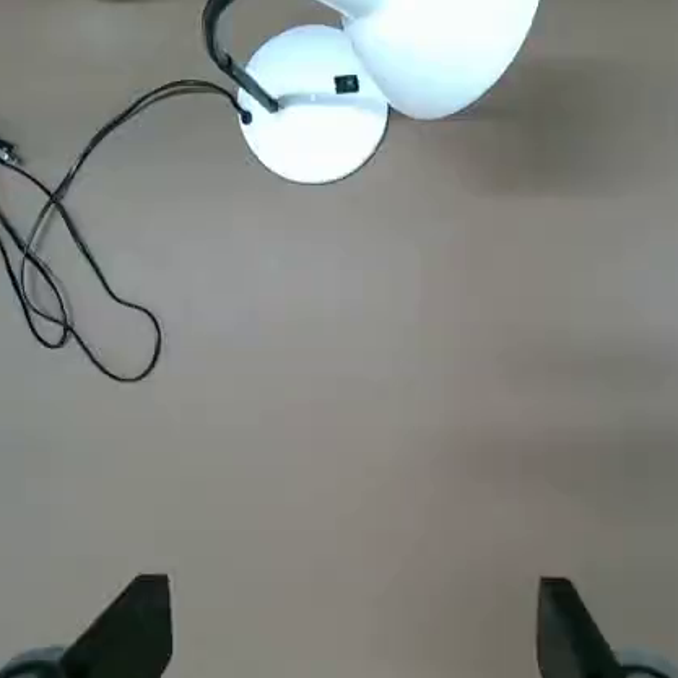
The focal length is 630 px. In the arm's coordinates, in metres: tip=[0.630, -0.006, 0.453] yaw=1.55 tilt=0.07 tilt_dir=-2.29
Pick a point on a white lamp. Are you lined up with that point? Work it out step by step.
White lamp: at (418, 49)
Going straight down, the gripper lands at: (417, 398)
Offset right in the picture ≈ 0.010 m
Offset up in the picture ≈ 0.198 m
Picture right, in the arm's axes = (cos(yaw), sin(yaw)) = (cos(1.55), sin(1.55)) = (0.021, 1.000)
Picture up, in the arm's axes = (-sin(yaw), cos(yaw)) = (-1.000, 0.021)
Move = offset right × picture right + offset up × picture up = 0.010 × (0.021, 1.000) + 0.198 × (-1.000, 0.021) = (-0.198, 0.014) m
New position = tip + move = (0.630, -0.006) + (-0.198, 0.014) = (0.432, 0.008) m
Distance to move = √((-0.198)² + 0.014²) = 0.198 m
Lined up (within 0.02 m)? 0.198 ≥ 0.02, so no
